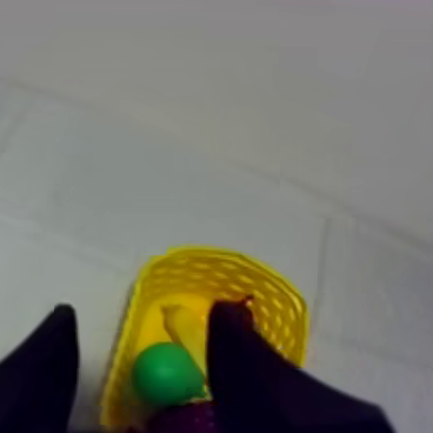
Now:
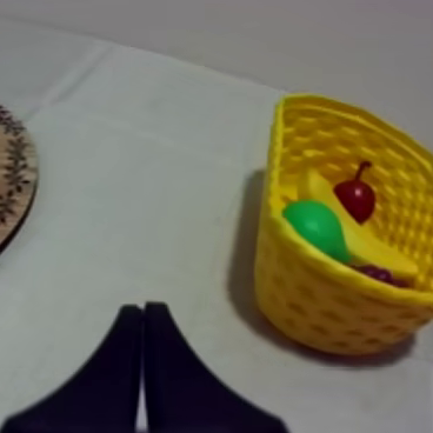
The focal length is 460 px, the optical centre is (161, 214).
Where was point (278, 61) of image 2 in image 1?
[195, 118]
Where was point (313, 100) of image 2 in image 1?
[186, 249]
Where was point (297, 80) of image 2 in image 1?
[215, 136]
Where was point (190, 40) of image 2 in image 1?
[103, 92]
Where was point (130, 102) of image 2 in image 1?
[34, 190]
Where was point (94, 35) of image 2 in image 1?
[10, 82]
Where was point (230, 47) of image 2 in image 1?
[144, 101]
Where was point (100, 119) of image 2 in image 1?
[4, 219]
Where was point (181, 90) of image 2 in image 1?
[88, 162]
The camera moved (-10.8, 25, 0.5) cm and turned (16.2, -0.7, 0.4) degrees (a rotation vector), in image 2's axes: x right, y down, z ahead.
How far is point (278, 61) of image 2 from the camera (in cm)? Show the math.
Match in image 1: (195, 118)
Lens distortion: too large to triangulate
Estimated depth ≈ 58.4 cm
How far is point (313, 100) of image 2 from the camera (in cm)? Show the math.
Match in image 1: (186, 249)
Lens distortion: too large to triangulate
Estimated depth ≈ 38.7 cm
